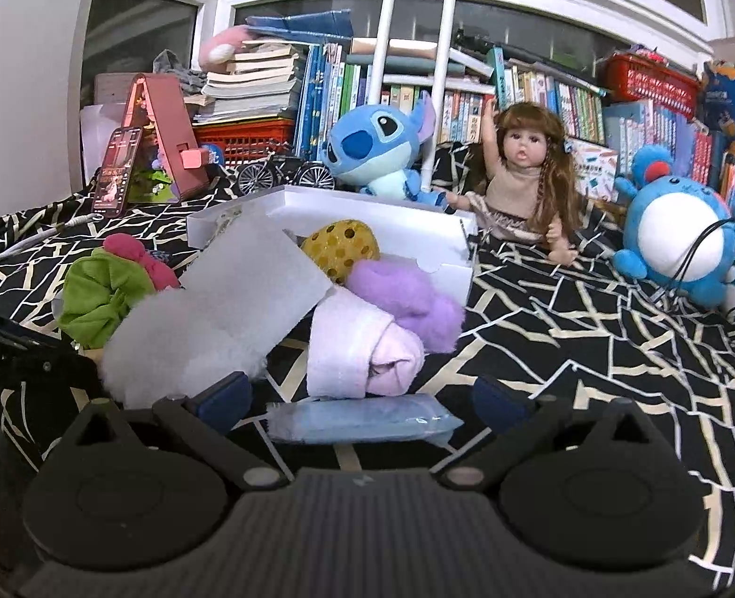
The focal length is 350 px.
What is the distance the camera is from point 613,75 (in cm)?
48.6

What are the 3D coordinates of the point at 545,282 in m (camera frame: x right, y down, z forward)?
(0.202, -0.018, 0.362)

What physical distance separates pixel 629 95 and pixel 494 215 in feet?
1.419

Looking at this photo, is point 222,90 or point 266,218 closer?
point 266,218

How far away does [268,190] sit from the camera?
1.702 feet

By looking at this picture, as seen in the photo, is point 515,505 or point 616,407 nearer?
point 515,505

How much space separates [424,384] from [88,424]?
176 mm

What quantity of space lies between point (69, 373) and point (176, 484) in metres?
0.158

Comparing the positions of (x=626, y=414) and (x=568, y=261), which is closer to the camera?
(x=626, y=414)

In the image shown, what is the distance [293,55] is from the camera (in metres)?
0.546

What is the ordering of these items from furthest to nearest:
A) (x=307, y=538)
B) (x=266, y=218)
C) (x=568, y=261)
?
(x=568, y=261), (x=266, y=218), (x=307, y=538)

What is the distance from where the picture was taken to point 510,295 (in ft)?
1.061

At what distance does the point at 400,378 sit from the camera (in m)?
0.169

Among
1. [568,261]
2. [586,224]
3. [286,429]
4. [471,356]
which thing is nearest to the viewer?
[286,429]

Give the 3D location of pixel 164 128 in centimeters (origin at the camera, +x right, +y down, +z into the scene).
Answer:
(-35.6, -29.7, 48.6)

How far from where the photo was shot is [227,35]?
0.547m

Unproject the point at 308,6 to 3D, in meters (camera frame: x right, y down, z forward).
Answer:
(-0.152, -0.760, 0.668)

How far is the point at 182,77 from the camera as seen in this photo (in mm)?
594

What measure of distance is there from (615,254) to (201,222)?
569 mm

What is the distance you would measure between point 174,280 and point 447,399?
0.618ft

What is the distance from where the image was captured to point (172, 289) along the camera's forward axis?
0.178m

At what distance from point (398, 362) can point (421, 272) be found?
0.061 meters

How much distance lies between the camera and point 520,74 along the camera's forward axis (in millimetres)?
521
